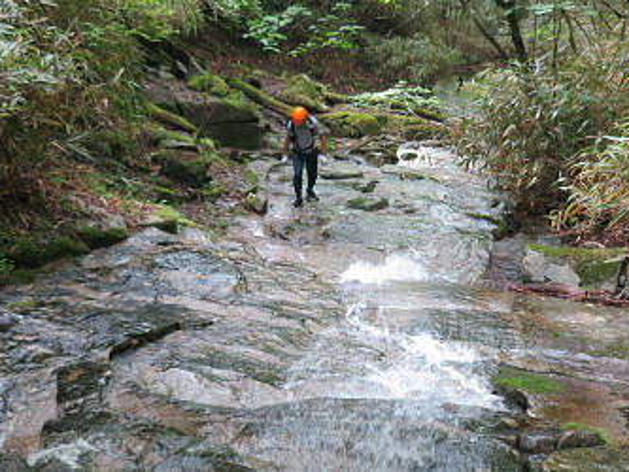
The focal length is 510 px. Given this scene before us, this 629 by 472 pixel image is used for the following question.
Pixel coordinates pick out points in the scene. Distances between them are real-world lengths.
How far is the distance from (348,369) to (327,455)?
973 millimetres

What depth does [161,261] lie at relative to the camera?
4.86 metres

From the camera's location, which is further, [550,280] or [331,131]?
[331,131]

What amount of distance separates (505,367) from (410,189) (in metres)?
5.79

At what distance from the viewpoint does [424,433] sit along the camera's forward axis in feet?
8.12

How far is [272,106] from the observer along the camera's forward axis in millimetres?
13302

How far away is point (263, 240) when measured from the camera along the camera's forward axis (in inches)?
261

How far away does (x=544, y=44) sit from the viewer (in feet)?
26.6

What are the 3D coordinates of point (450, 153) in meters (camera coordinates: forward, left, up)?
(12.31, -3.36, 2.01)

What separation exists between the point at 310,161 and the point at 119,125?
264cm

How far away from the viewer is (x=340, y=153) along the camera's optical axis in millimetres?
12153

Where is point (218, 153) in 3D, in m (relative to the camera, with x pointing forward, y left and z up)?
(9.70, 1.73, 1.51)

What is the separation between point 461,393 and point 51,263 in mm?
3347

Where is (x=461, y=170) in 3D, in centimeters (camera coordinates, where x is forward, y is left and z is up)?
(1051, -311, 136)

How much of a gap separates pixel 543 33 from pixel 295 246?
17.9 feet

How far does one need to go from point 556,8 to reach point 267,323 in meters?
5.15

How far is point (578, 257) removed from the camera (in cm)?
481

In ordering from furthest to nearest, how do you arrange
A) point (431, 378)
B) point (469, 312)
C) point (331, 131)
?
point (331, 131)
point (469, 312)
point (431, 378)

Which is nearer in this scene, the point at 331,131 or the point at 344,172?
the point at 344,172

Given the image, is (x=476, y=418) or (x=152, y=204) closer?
(x=476, y=418)

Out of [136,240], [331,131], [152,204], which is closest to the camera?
[136,240]

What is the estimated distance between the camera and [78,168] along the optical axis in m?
5.30

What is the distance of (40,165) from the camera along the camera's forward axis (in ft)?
15.2
